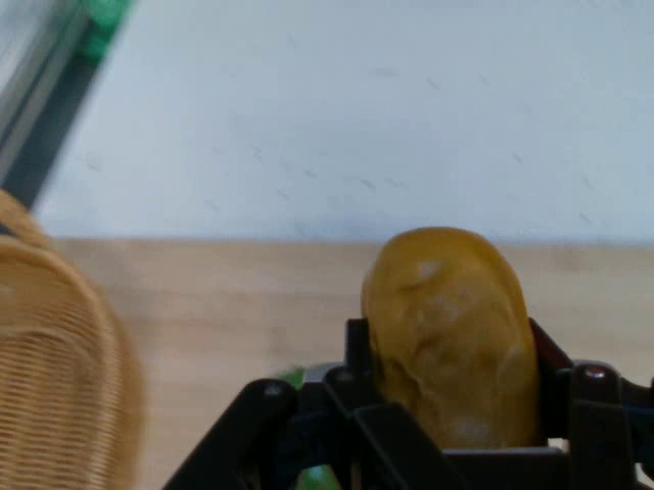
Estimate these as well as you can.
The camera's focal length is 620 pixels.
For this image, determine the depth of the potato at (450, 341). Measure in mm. Roughly 149 millimeters.
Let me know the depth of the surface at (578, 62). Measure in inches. Roughly 20.6 inches.
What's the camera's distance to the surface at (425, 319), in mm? Roughly 151 millimeters.
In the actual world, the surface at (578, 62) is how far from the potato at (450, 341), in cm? Roughly 45.2 centimeters.
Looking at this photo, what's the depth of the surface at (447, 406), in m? Roughly 0.146 meters.
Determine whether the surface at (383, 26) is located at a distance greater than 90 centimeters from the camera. No.
